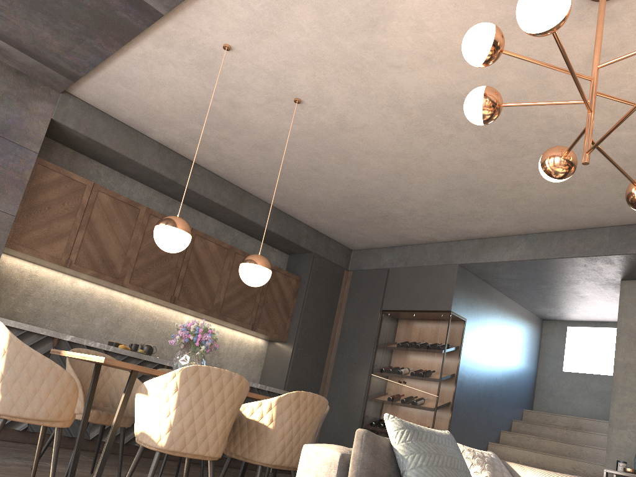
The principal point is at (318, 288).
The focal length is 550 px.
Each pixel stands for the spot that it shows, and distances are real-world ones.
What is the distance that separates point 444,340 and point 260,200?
2682mm

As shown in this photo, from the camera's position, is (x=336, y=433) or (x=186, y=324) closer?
(x=186, y=324)

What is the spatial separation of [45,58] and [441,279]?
453cm

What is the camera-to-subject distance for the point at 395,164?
5002 millimetres

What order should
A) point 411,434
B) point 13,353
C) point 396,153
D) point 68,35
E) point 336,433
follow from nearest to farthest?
point 411,434, point 13,353, point 68,35, point 396,153, point 336,433

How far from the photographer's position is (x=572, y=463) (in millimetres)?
6041

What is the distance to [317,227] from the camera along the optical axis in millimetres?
7037

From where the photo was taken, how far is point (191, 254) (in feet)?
19.7

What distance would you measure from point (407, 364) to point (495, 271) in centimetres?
148

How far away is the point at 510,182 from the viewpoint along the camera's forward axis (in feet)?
16.0

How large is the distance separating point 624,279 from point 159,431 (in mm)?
5076

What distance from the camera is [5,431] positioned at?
450 cm

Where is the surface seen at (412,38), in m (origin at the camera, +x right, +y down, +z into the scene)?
(0.58, -1.55, 3.39)

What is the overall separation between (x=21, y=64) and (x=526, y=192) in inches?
177

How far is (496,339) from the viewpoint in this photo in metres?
6.96

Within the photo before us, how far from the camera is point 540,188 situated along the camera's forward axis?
4.86 meters

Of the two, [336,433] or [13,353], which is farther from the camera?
[336,433]

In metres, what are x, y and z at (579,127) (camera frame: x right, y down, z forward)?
(1.86, -1.15, 3.90)

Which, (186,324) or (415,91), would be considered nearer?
(186,324)

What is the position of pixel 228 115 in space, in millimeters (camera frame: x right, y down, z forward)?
(-776, -1507, 4778)

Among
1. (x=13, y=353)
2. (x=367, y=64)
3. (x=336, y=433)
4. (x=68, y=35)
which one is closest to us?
(x=13, y=353)

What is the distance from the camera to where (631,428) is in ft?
17.3

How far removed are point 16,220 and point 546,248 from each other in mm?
5068
